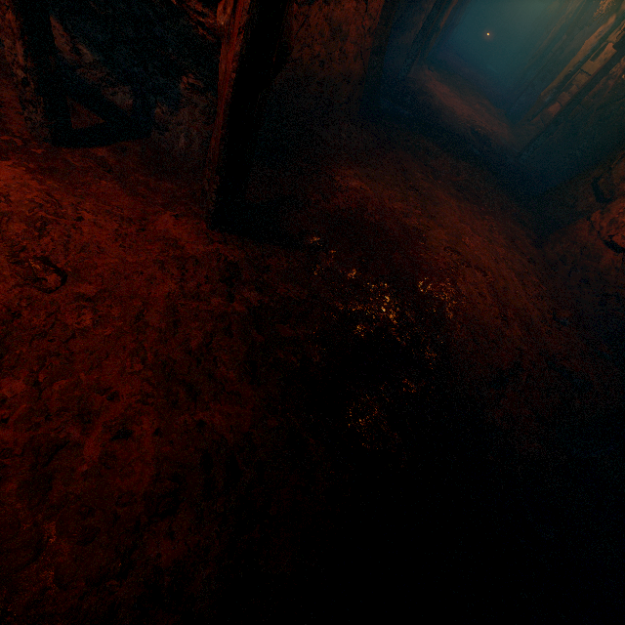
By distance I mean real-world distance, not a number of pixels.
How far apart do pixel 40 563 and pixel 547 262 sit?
6824mm

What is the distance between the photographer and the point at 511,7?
23234 millimetres

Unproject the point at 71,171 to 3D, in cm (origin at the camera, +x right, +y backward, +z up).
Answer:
(-200, -260, 117)

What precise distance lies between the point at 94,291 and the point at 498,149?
10418 millimetres

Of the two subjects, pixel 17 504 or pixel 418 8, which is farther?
pixel 418 8

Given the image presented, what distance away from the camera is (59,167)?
8.35 feet

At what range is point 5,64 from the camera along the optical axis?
3000 millimetres

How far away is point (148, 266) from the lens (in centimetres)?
240

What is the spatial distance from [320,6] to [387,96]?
15.8ft

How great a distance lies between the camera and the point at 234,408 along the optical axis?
1.97 meters

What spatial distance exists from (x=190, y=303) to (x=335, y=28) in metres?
4.19

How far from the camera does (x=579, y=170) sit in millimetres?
7098

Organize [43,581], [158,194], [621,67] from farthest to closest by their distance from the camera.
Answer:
[621,67], [158,194], [43,581]

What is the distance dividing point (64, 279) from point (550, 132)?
11282mm

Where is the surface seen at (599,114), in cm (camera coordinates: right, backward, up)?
(703, -767, 485)

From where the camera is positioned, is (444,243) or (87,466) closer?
(87,466)

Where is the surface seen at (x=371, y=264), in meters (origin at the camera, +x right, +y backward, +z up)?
(0.65, -3.44, 0.53)

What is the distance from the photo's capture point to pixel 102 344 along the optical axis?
1.99 metres

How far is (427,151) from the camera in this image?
6238mm

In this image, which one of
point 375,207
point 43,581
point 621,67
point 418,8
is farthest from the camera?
point 418,8

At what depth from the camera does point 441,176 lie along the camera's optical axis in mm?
5965

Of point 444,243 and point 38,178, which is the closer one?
point 38,178

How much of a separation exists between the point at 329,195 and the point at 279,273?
1454 millimetres
